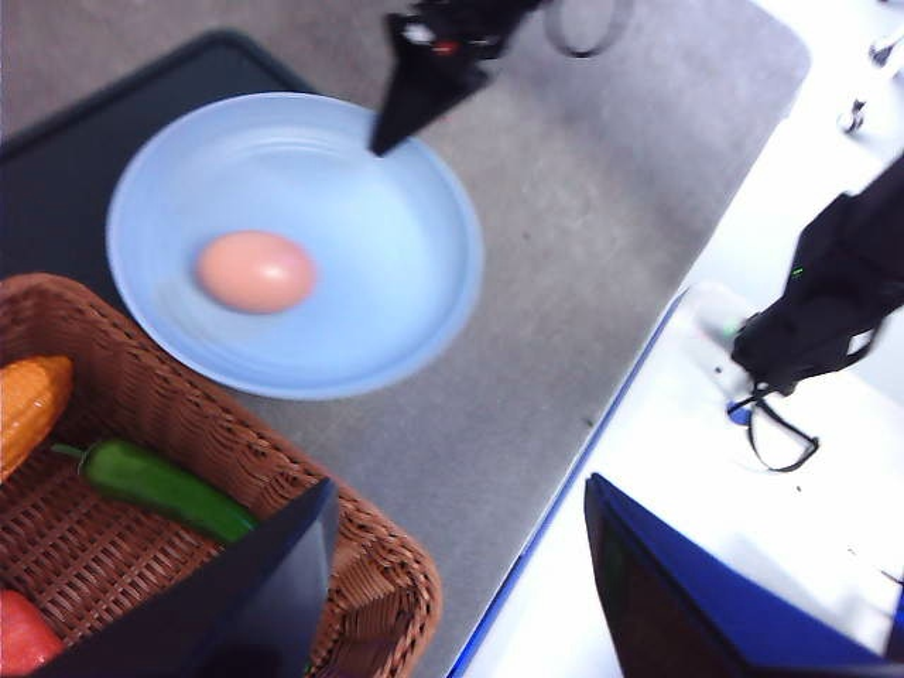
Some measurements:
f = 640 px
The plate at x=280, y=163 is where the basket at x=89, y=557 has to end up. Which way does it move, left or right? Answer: right
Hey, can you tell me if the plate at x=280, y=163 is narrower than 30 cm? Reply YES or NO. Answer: YES
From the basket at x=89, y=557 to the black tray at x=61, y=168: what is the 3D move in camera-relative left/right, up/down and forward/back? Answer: left by 8.3 cm; up by 23.4 cm; forward by 10.7 cm
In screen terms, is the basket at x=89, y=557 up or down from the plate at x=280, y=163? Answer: down
